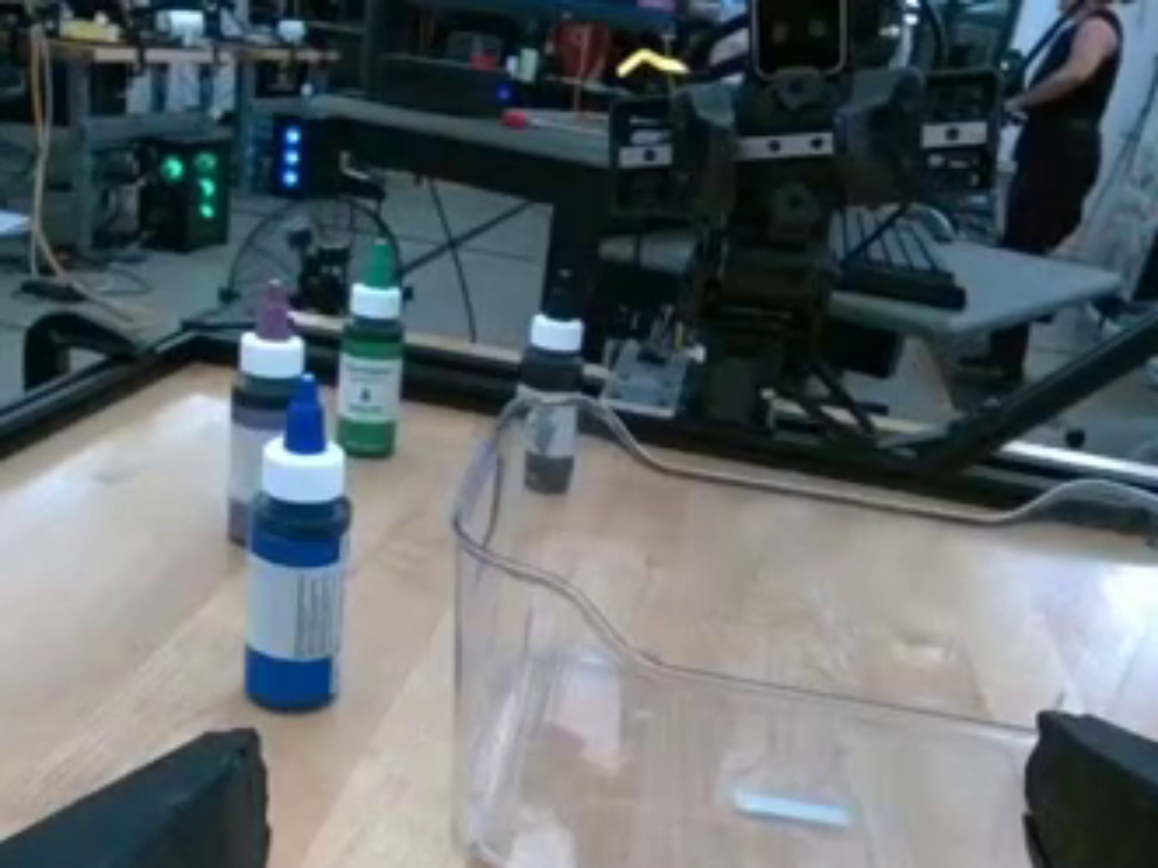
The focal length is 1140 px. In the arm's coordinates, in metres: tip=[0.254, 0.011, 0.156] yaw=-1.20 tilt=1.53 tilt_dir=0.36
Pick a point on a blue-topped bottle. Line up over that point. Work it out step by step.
Blue-topped bottle: at (295, 565)
Going straight down, the gripper lands: below the image
Gap right in the image ≈ -0.076 m
Gap up in the image ≈ 0.253 m
Image right, in the arm's axes = (cos(yaw), sin(yaw)) = (cos(-1.20), sin(-1.20)) = (0.362, -0.932)
Image up, in the arm's axes = (-sin(yaw), cos(yaw)) = (0.932, 0.362)
Move = gap right × image right + gap up × image up = -0.076 × (0.362, -0.932) + 0.253 × (0.932, 0.362) = (0.208, 0.162) m
Target = tip + move = (0.254, 0.011) + (0.208, 0.162) = (0.462, 0.173) m
Distance to move = √(0.208² + 0.162²) = 0.264 m
Lined up to begin with (within 0.02 m)? 0.264 ≥ 0.02, so no
